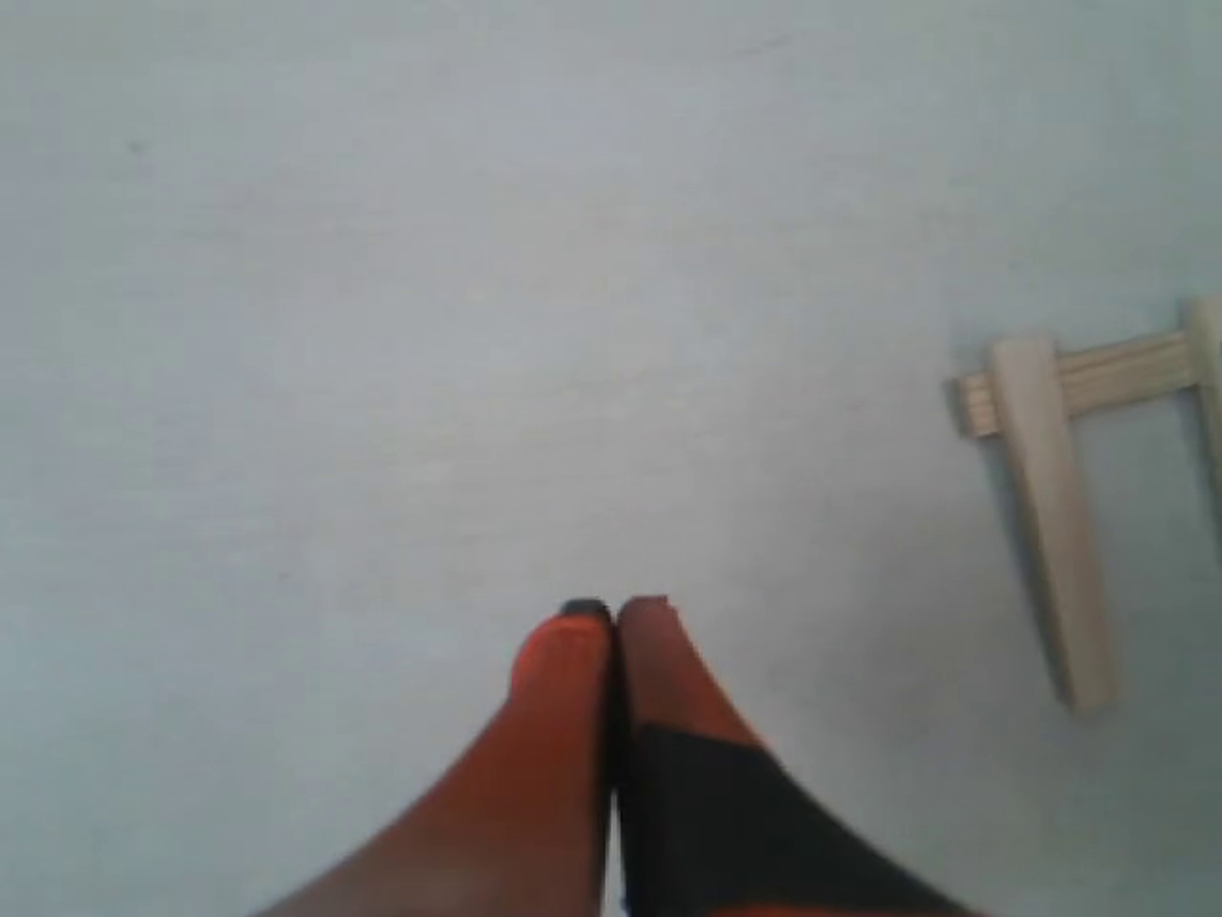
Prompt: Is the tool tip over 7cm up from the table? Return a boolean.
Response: True

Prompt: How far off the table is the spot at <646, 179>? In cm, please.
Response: 0.0

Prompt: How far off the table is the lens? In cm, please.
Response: 24.3

